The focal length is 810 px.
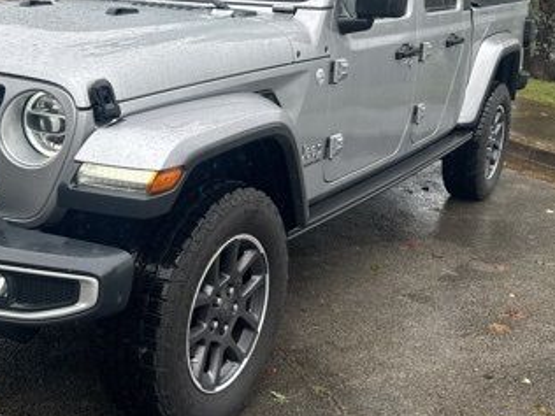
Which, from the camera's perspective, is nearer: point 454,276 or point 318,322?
point 318,322

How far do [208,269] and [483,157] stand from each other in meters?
3.74

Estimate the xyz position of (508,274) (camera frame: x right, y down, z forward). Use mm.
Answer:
(1354, 387, 5085)

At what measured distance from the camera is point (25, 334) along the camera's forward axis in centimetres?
274

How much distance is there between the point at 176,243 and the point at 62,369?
1.08 m

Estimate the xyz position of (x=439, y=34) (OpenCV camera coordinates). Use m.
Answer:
(0.96, -1.04, 4.95)

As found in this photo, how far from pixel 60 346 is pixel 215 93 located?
143 centimetres

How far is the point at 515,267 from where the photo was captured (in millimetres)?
5215

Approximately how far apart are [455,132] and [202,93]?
3191mm

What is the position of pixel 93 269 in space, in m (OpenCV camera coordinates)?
(-0.55, 0.19, 2.42)

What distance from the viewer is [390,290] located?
4.66 metres

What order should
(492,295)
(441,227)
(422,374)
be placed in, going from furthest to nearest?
(441,227) → (492,295) → (422,374)

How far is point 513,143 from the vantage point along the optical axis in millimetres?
8368

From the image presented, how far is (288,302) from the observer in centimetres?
436

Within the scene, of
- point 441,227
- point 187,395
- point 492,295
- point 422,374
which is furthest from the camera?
point 441,227

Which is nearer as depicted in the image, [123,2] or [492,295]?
[123,2]

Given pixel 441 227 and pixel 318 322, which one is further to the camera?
pixel 441 227

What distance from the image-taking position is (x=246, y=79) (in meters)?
3.18

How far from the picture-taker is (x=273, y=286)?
3304 millimetres

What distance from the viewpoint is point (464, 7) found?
540 centimetres

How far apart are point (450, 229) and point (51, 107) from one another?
377 centimetres

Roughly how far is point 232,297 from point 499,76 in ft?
12.8

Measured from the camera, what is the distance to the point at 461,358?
13.0 ft
